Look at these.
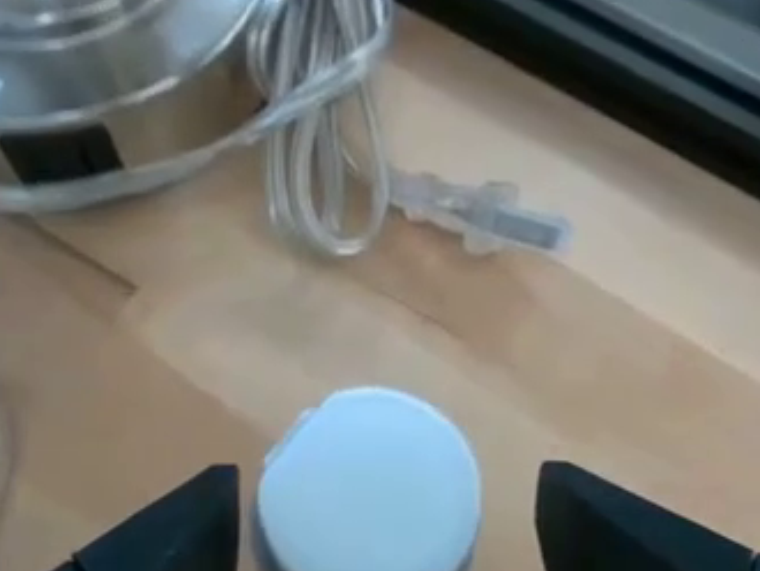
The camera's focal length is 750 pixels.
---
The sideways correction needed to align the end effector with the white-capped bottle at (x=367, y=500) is 7 mm to the left.
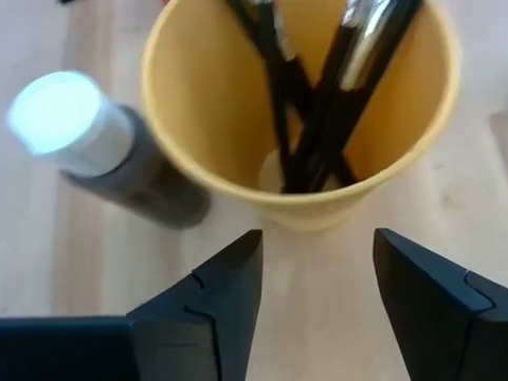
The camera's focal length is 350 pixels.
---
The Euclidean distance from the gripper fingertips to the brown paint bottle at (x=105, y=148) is 74 mm.
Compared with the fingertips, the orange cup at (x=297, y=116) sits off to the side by 9 mm to the left.
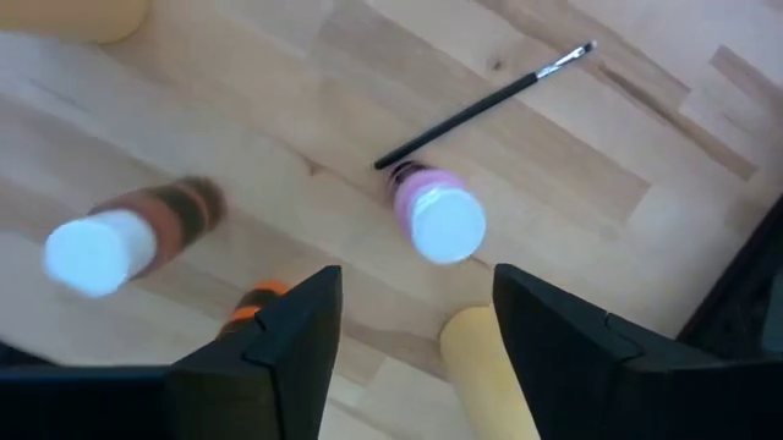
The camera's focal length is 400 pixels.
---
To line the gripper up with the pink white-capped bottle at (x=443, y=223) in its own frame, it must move 5 mm up.
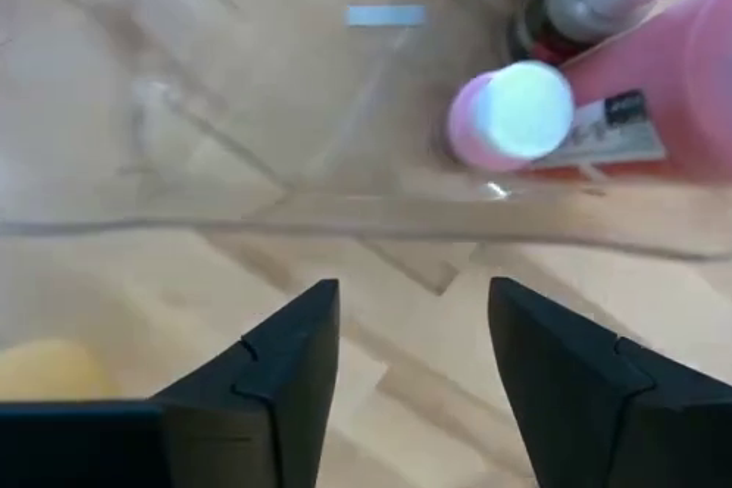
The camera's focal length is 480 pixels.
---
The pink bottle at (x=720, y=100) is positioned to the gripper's right.
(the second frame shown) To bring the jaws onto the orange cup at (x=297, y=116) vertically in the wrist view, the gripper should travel 35 mm up.
